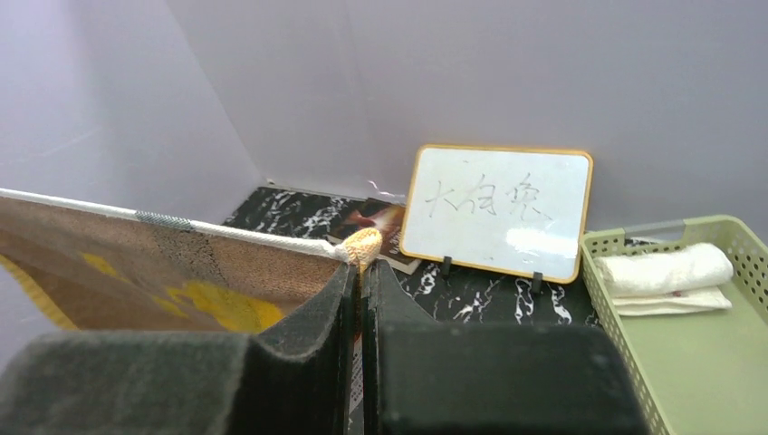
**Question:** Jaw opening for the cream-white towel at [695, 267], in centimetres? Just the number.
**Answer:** 5.6

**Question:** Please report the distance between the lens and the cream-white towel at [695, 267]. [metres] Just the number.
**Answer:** 0.530

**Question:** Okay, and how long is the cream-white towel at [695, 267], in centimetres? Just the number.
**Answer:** 16.2

